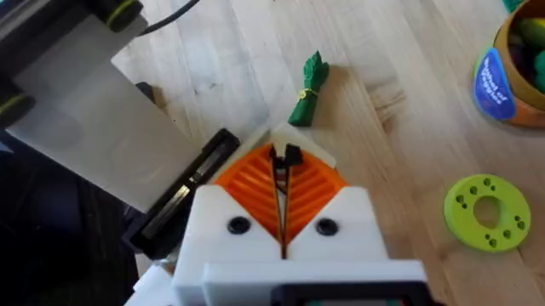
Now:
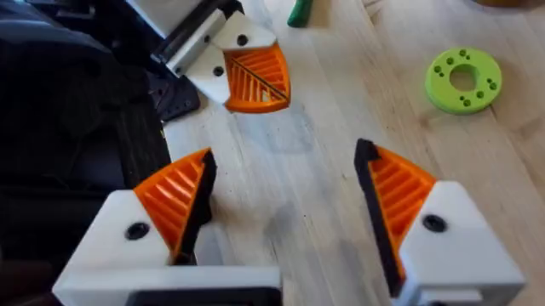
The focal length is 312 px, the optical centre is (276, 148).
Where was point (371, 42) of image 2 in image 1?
[383, 153]
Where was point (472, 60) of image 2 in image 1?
[497, 192]
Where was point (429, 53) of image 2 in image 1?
[450, 176]
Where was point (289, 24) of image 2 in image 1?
[291, 123]
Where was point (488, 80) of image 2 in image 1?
[516, 217]
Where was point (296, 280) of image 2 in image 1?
out of view
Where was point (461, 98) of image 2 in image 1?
[487, 236]
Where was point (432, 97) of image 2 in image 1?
[453, 230]
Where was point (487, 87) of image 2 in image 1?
[515, 225]
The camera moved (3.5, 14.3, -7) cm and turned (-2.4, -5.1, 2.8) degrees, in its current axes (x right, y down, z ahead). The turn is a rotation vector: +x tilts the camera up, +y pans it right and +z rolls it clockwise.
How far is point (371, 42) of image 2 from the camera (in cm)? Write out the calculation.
In image 1: (383, 153)
Lens distortion: small
With the camera's turn undone = (383, 153) rotated by (2.4, 5.1, -2.8) degrees = (415, 134)
Disparity in y = 134 - 42 = 92 px
Pixels from centre = 134 - 148 = -14 px
Depth = (focal length × move down - pixels from centre × move ahead) / disparity = (312 × 14.3 - (-14) × (-7)) / 92 = (4461.6 - 98) / 92 = 4363.6 / 92 = 47.4 cm
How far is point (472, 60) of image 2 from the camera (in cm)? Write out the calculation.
In image 1: (497, 192)
Lens distortion: small
With the camera's turn undone = (497, 192) rotated by (2.4, 5.1, -2.8) degrees = (542, 169)
Disparity in y = 169 - 60 = 109 px
Pixels from centre = 169 - 148 = 21 px
Depth = (focal length × move down - pixels from centre × move ahead) / disparity = (312 × 14.3 - 21 × (-7)) / 109 = (4461.6 - (-147)) / 109 = 4608.6 / 109 = 42.3 cm
